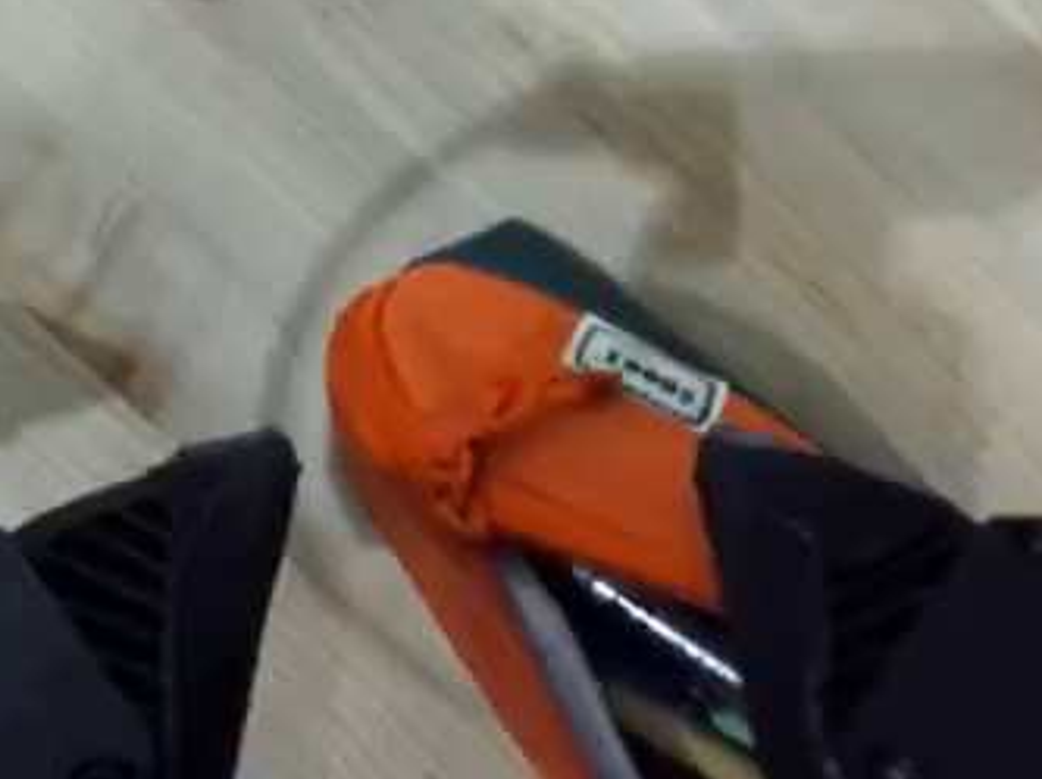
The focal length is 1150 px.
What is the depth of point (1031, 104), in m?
0.281
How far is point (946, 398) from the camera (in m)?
0.296
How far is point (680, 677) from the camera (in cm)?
25.7
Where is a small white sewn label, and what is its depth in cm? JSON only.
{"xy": [664, 383], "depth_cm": 25.7}
